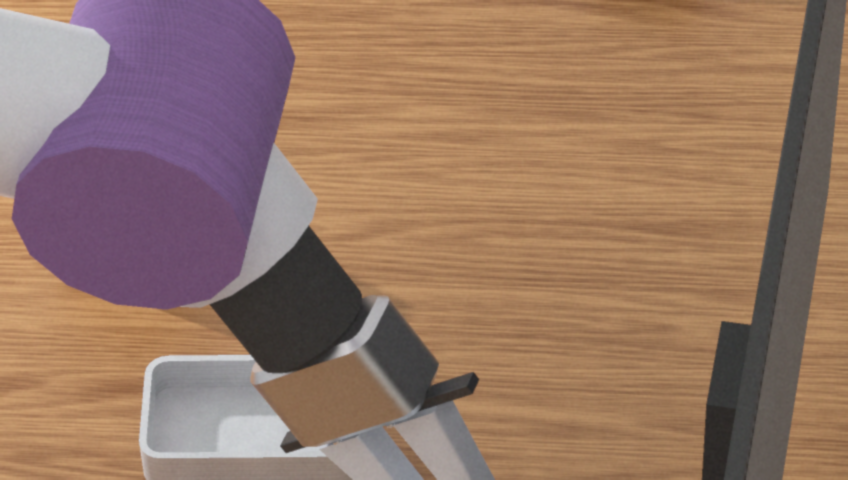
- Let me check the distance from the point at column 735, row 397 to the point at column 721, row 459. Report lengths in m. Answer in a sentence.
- The 3D distance between the point at column 735, row 397 and the point at column 721, row 459 comes to 0.04 m.
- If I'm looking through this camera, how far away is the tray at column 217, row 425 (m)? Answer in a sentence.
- The tray at column 217, row 425 is at a depth of 1.96 m.
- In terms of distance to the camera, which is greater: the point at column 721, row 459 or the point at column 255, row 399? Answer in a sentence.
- Of the point at column 721, row 459 and the point at column 255, row 399, the more distant from the viewpoint is the point at column 255, row 399.
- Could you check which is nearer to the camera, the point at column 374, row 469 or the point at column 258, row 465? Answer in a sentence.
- Measured from the camera, the closer of the point at column 374, row 469 and the point at column 258, row 465 is the point at column 374, row 469.
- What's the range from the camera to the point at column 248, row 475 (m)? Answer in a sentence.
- The point at column 248, row 475 has a depth from the camera of 1.92 m.
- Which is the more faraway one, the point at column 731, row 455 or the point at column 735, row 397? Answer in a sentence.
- Of the point at column 731, row 455 and the point at column 735, row 397, the one with the larger depth is the point at column 735, row 397.
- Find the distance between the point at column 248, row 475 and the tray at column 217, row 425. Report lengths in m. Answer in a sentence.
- The 3D distance between the point at column 248, row 475 and the tray at column 217, row 425 comes to 0.05 m.
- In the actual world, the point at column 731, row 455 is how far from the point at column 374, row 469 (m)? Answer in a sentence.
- From the point at column 731, row 455 to the point at column 374, row 469 it is 0.28 m.
